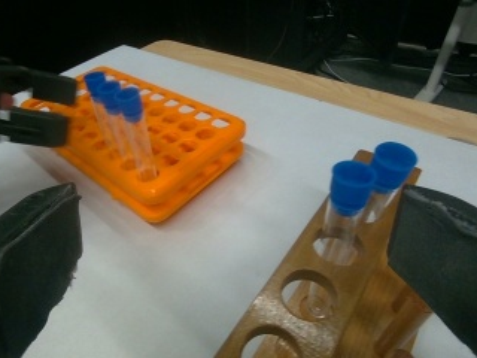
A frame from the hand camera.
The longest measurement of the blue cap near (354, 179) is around 0.022 m.
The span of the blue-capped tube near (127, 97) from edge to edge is 0.017 m.
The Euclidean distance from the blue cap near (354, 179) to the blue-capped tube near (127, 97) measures 0.143 m.
